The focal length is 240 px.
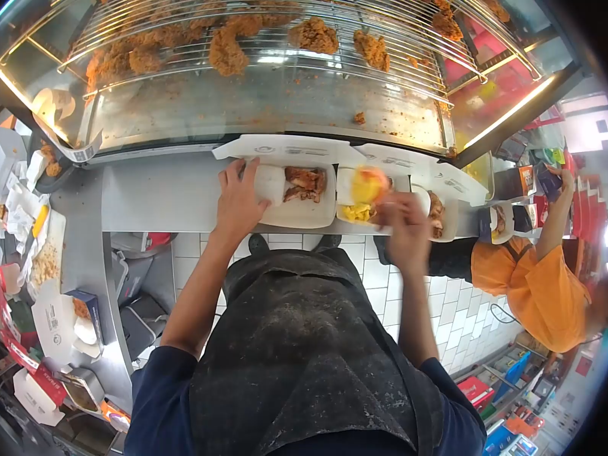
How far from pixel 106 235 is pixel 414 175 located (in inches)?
33.48

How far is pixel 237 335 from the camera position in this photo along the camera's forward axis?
261 millimetres

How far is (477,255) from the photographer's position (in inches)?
28.09

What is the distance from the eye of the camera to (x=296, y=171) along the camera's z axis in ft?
1.65

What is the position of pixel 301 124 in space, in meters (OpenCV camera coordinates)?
(-0.001, -0.185, 0.391)

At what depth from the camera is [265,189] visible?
46.5cm

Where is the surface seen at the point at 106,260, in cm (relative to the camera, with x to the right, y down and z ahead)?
(-52.7, 8.5, 46.1)

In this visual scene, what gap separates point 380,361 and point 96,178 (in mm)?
718

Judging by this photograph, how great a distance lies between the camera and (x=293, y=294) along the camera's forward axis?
0.34 meters

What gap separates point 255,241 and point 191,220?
2.547 ft

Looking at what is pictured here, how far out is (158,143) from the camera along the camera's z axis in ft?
1.14

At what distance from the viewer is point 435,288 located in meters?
1.52

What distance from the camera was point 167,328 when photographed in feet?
1.05

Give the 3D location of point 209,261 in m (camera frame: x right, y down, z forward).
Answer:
(-0.158, 0.056, 0.369)

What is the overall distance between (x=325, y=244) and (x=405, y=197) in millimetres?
980

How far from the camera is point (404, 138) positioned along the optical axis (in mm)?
430
